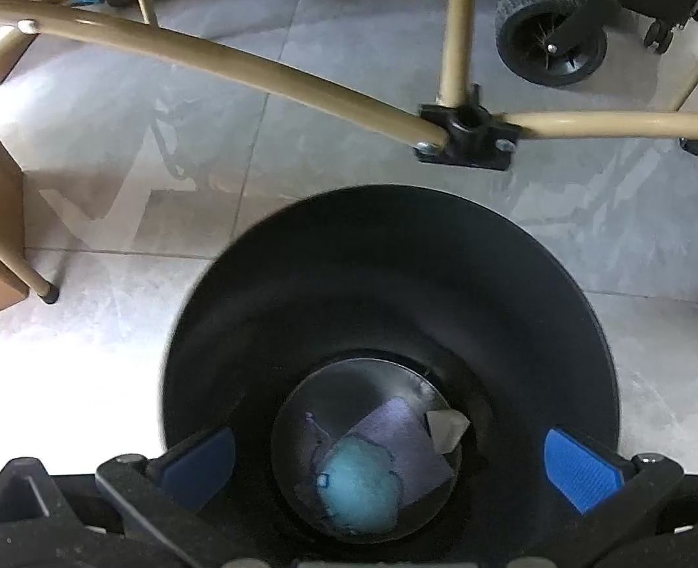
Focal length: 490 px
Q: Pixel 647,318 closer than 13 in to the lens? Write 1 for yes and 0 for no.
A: 0
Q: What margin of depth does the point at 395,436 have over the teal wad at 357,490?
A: 2.7 in farther.
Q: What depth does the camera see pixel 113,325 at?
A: 19.9 in or so.
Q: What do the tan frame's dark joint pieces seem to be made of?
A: They seem to be made of black plastic.
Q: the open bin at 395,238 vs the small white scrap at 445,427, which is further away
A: The small white scrap is further away.
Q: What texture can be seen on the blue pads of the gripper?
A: The blue pads have a finely ridged or textured surface.
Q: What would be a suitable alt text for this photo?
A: A robot gripper is held over a round black bin with a few scraps inside, on a tiled floor.
